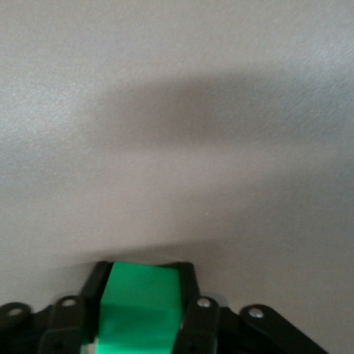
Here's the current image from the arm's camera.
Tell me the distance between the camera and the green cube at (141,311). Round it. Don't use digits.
Twelve centimetres.
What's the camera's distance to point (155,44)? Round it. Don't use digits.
Thirteen centimetres.
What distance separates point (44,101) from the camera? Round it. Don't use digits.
Thirteen centimetres.
